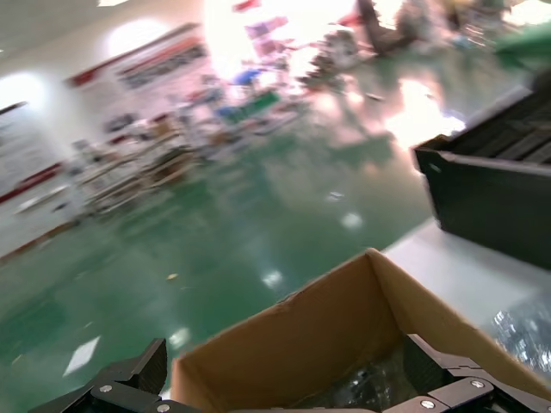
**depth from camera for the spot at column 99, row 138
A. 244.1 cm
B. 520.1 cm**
B

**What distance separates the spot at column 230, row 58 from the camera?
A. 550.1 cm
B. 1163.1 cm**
A

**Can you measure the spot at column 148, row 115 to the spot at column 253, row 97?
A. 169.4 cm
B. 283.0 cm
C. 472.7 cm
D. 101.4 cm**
A

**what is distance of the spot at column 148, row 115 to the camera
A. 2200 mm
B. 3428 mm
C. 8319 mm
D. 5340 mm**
D

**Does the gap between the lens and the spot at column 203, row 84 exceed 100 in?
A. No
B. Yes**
B

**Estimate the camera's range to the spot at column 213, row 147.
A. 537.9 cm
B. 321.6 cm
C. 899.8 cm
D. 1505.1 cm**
A

